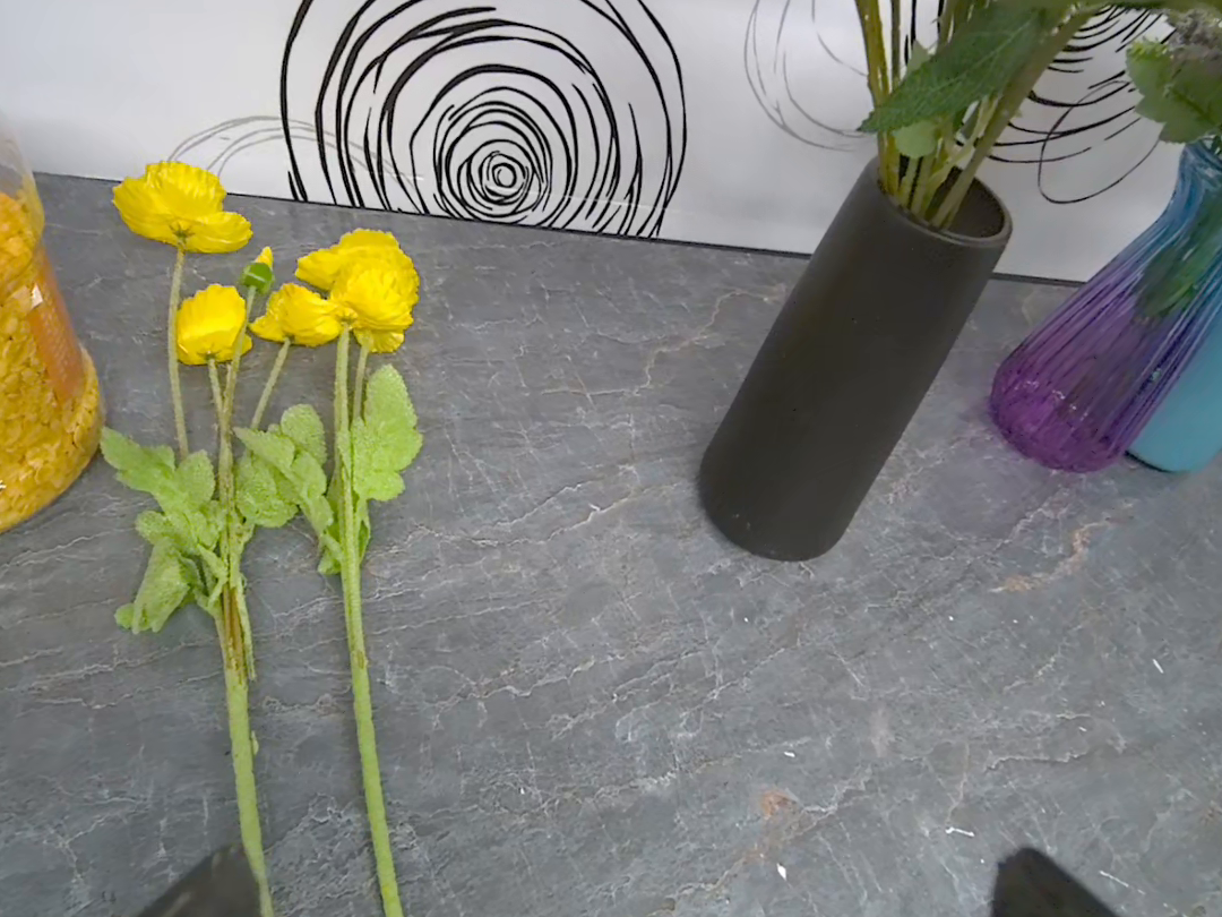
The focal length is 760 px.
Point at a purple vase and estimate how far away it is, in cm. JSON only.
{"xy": [1084, 380], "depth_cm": 54.7}
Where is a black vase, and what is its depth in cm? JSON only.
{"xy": [888, 290], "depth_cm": 33.7}
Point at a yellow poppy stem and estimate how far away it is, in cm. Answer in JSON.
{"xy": [345, 488], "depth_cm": 38.5}
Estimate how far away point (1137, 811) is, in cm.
41.5
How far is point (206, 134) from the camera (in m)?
0.557
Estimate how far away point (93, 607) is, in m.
0.348
